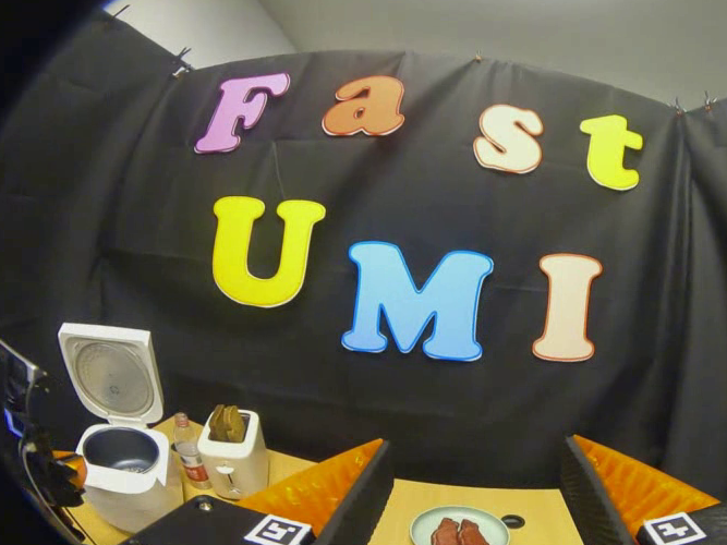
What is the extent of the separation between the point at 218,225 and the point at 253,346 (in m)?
0.386

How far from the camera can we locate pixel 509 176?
83.8cm

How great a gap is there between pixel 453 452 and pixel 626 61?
5.513 ft

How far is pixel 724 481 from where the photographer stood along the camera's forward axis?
357mm

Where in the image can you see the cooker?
[121, 464]

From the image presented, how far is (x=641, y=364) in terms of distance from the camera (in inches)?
27.98

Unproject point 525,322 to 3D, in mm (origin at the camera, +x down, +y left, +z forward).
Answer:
(140, -400, 803)

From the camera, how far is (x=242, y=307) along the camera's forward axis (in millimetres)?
931

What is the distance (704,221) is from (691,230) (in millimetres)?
53

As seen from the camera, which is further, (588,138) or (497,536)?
(588,138)

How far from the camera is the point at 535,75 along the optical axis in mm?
856

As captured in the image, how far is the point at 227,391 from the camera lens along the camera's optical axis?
936 mm

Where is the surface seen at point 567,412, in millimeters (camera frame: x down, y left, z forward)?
(430, -522, 759)

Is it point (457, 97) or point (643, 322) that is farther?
point (457, 97)

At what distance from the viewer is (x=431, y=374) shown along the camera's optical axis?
842 millimetres

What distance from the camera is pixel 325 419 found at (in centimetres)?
88.7

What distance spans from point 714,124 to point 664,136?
0.197 metres

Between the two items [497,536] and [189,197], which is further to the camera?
[189,197]
